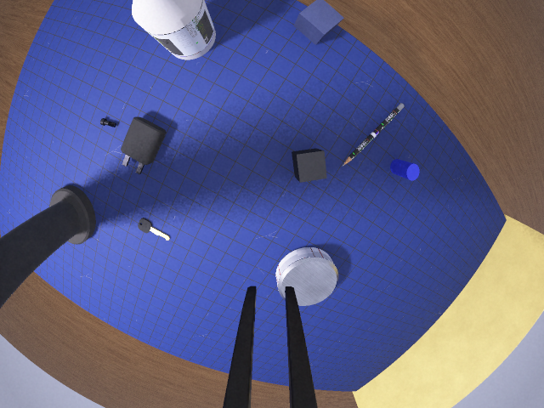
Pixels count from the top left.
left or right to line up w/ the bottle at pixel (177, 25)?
left
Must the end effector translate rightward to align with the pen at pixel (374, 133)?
yes
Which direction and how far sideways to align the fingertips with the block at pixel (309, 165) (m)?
0.042 metres right
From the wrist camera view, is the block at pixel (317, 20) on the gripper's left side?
no
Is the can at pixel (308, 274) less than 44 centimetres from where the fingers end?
yes
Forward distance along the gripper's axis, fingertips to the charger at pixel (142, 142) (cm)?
14.7 centimetres
